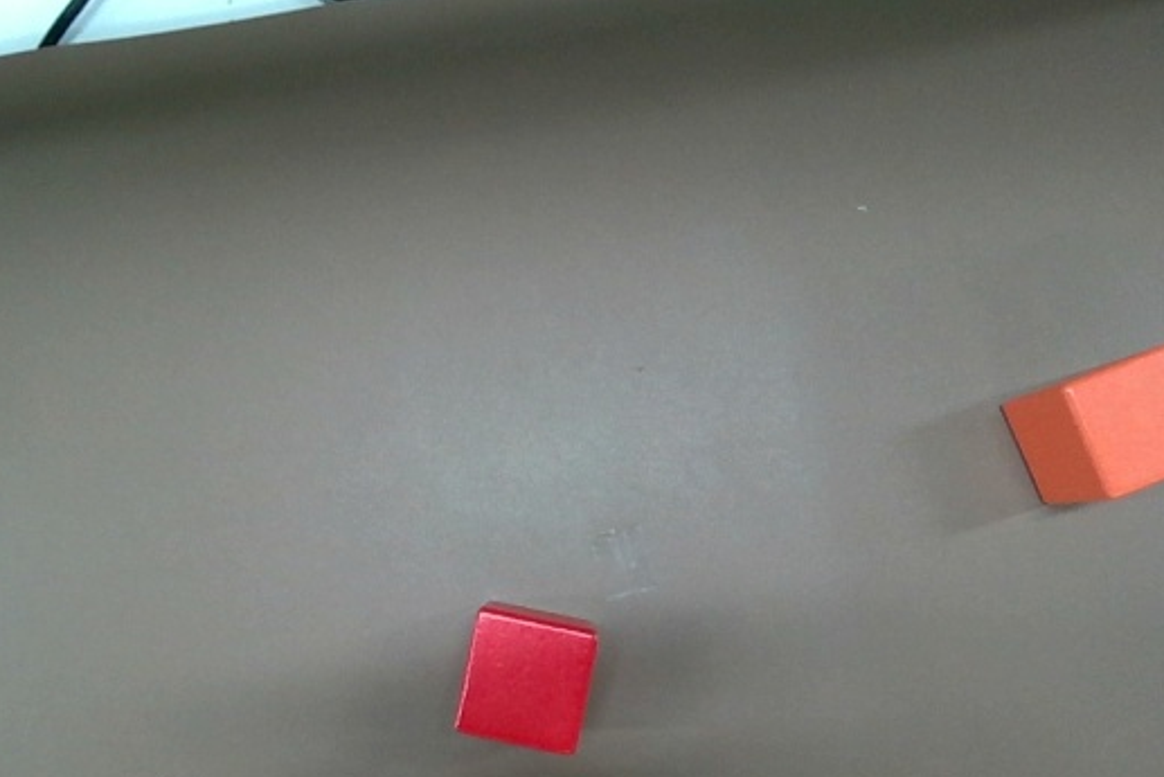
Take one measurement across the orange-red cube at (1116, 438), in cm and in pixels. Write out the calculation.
Actual size ~ 5.0 cm
Opposite edges: (1090, 370), (1136, 489)
Size in pixels = sqrt((1136 - 1090)**2 + (489 - 370)**2) = 128 px
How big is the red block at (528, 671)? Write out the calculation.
Actual size ~ 5.1 cm
Opposite edges: (514, 745), (540, 614)
Size in pixels = sqrt((540 - 514)**2 + (745 - 614)**2) = 134 px
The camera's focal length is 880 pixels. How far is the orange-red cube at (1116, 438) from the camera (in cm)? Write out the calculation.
Distance = focal length * actual size / size in pixels = 880 * 5.0 / 128 = 34.4 cm
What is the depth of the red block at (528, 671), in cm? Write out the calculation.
Distance = focal length * actual size / size in pixels = 880 * 5.1 / 134 = 33.5 cm
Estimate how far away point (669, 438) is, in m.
0.394
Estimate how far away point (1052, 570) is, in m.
0.385
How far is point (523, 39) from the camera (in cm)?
41.1
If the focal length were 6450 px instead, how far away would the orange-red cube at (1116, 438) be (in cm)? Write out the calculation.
Distance = focal length * actual size / size in pixels = 6450 * 5.0 / 128 = 252.0 cm
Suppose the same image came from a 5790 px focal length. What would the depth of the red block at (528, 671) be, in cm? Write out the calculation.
Distance = focal length * actual size / size in pixels = 5790 * 5.1 / 134 = 220.4 cm
